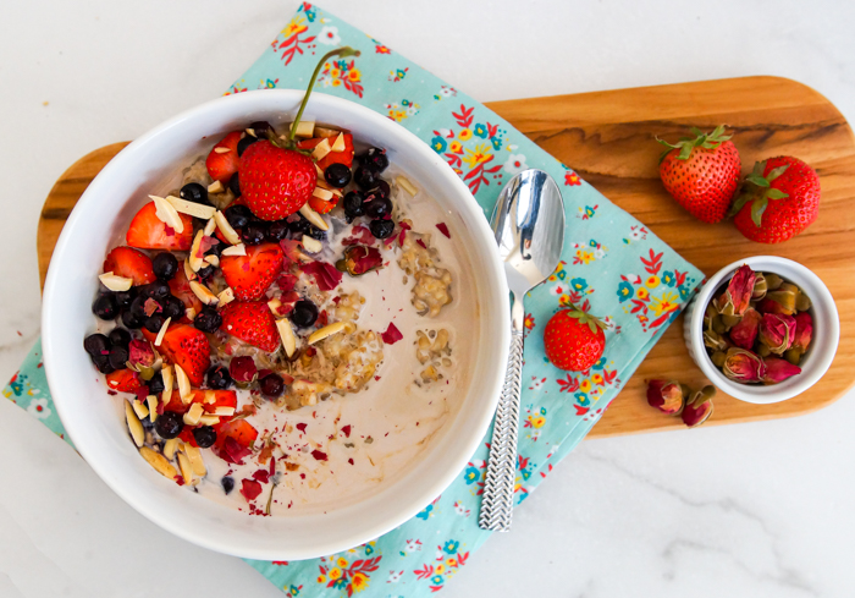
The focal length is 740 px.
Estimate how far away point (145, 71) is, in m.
0.356
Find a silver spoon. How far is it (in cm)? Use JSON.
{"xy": [524, 272], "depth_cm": 32.0}
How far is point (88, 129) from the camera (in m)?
0.356
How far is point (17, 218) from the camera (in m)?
0.355
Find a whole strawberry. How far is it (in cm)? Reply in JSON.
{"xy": [701, 173], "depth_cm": 31.0}
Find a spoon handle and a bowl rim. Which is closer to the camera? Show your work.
Spoon handle: pixel (505, 445), depth ~ 31.3 cm
Bowl rim: pixel (474, 232), depth ~ 27.4 cm
Compare the depths: 27.4 < 31.3
Answer: bowl rim
